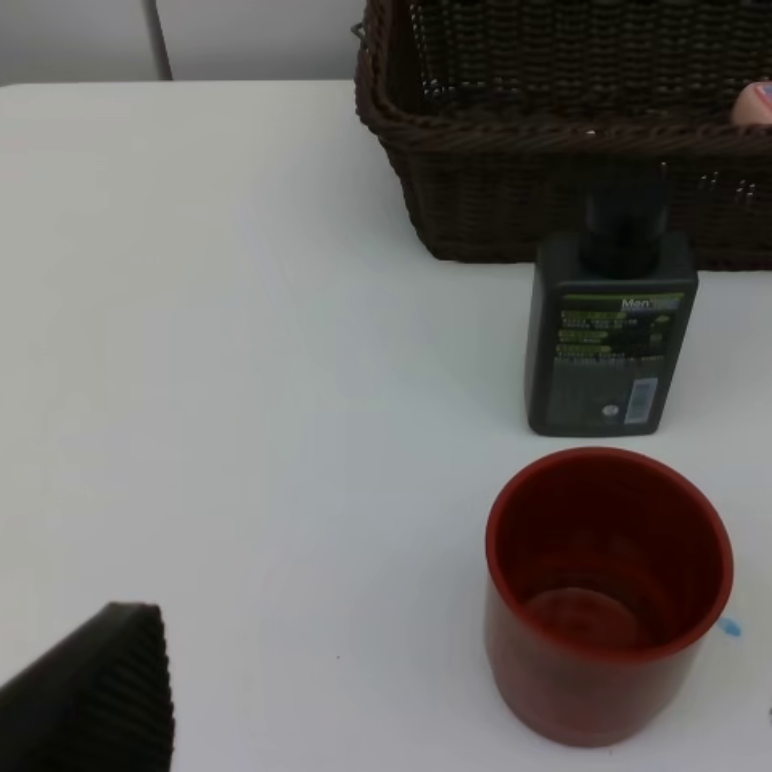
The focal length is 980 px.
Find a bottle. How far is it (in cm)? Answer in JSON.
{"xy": [616, 282], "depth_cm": 40.2}
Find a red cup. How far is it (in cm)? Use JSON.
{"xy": [608, 554], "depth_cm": 40.2}
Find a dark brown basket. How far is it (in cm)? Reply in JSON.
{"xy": [494, 100], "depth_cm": 64.0}
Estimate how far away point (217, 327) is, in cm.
52.2
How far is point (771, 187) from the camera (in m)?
0.49
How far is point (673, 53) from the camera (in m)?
0.63
